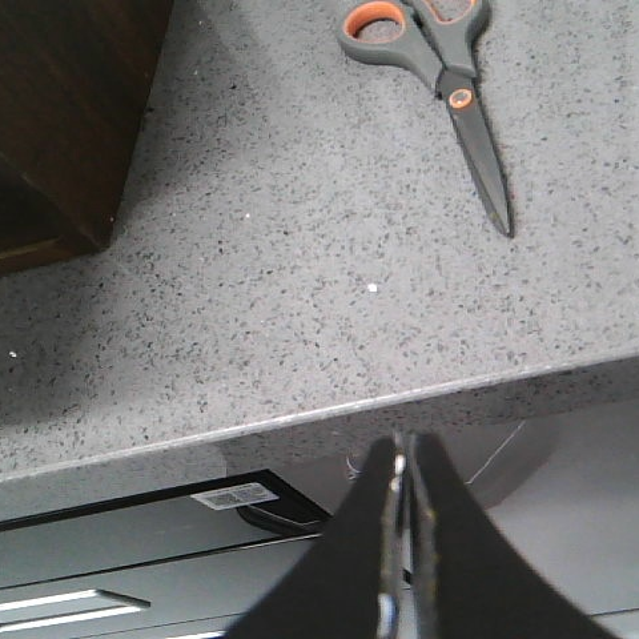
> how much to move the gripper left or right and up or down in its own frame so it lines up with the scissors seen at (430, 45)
Right by 1.7 cm and up by 7.8 cm
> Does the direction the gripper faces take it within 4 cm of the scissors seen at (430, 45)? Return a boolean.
False
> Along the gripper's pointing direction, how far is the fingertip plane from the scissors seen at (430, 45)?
~26.6 cm
